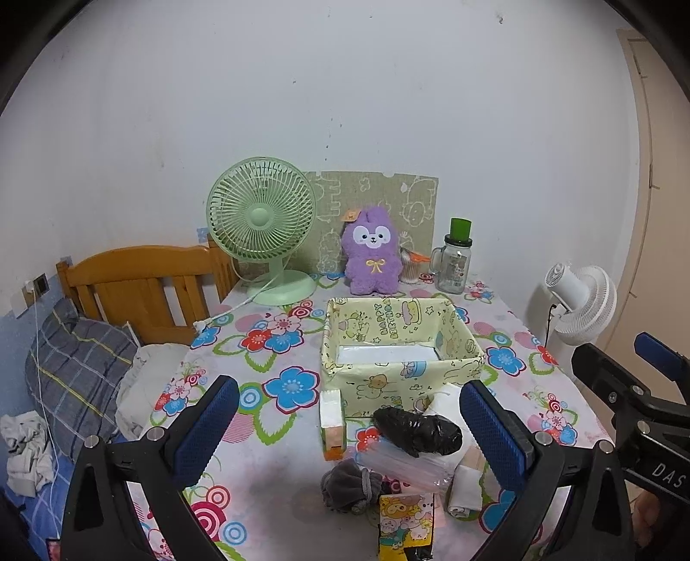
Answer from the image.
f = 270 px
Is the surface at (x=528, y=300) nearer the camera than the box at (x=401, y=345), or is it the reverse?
The nearer one is the box at (x=401, y=345).
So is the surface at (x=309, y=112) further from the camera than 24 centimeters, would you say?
yes
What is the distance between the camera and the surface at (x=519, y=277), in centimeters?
Somewhere near 78.0 centimeters.
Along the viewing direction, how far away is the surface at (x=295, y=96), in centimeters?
Looks like 51.5 centimeters.
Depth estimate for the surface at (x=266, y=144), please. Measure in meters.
About 0.575 meters.
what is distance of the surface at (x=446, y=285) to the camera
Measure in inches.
Somewhere near 25.3 inches.
